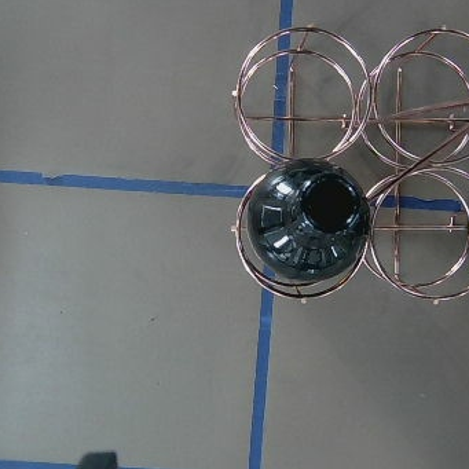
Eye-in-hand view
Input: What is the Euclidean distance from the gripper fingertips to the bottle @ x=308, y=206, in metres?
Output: 0.126
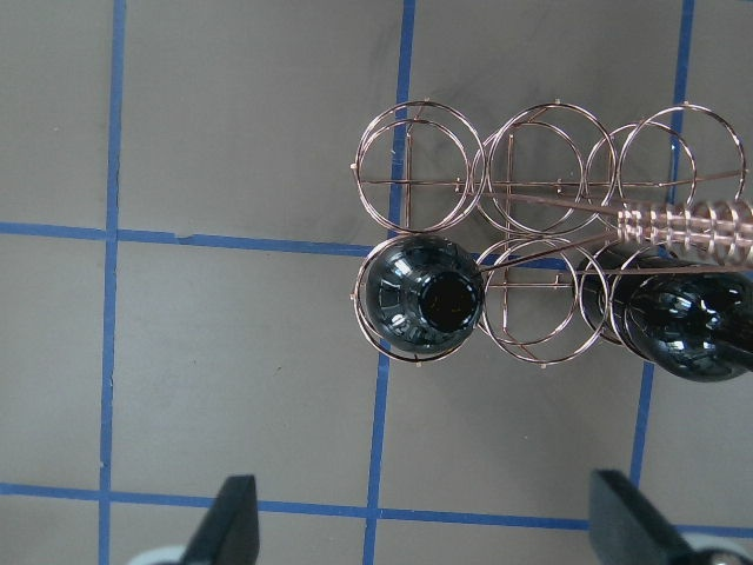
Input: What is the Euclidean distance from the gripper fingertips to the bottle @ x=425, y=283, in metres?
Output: 0.088
